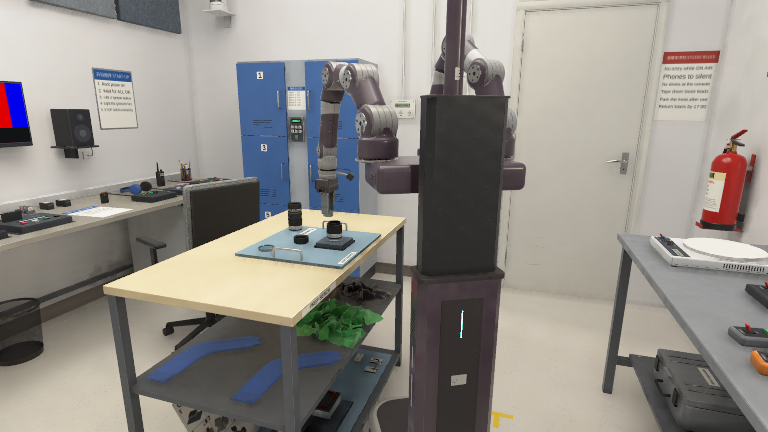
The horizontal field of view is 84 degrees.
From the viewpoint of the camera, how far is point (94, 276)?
3016 millimetres

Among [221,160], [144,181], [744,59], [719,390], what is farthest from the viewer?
[221,160]

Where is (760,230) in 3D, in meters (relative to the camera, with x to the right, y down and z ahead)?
(1.786, 0.069, 2.037)

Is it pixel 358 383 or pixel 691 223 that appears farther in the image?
pixel 691 223

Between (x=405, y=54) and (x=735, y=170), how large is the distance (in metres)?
2.137

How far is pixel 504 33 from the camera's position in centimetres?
295.1

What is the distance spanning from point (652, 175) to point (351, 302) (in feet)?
7.347

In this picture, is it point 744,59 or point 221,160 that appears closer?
point 744,59

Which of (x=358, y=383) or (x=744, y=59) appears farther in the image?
(x=744, y=59)

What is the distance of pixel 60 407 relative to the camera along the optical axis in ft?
6.468

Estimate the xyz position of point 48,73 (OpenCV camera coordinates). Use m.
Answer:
(-2.086, -0.886, 2.669)

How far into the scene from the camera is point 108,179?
3.116 metres

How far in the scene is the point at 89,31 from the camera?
289.5cm

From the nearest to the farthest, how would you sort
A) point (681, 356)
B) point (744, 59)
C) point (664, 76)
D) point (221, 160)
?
point (681, 356) → point (744, 59) → point (664, 76) → point (221, 160)

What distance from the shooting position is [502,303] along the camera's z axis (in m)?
3.083

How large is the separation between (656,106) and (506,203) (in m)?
1.128

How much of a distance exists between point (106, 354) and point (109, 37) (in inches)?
85.38

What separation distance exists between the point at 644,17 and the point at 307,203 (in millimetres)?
2553

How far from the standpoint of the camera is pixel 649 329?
8.955 feet

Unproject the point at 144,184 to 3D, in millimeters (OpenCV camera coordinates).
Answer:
(-1710, -225, 3064)

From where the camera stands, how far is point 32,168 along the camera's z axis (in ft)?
8.614

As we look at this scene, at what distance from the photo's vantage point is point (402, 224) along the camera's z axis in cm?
207.9

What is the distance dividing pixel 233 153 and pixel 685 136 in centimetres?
345.7
